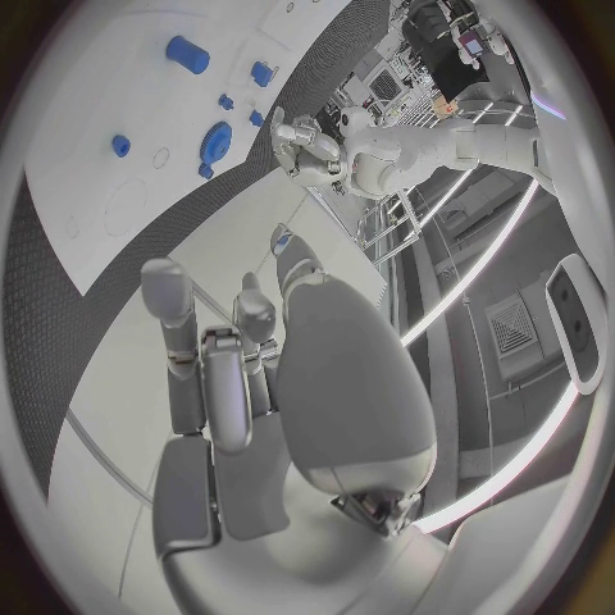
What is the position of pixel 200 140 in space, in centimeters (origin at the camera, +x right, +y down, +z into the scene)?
(-14.7, -19.4, 17.8)

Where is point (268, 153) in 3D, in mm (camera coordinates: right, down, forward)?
(-109, -400, 465)

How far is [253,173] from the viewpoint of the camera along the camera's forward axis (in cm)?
49.3

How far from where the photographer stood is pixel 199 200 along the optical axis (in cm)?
31.0

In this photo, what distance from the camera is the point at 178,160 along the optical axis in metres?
0.168

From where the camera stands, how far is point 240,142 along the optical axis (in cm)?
28.1

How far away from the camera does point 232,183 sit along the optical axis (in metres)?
0.410

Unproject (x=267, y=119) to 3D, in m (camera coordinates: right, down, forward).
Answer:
(-0.080, -0.345, 0.300)

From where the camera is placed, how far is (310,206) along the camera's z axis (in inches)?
49.80

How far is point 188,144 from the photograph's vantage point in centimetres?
16.3

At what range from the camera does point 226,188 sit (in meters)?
0.394

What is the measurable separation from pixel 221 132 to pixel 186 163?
0.209 ft

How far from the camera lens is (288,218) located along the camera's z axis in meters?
1.245

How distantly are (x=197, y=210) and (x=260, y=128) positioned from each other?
8.32 inches
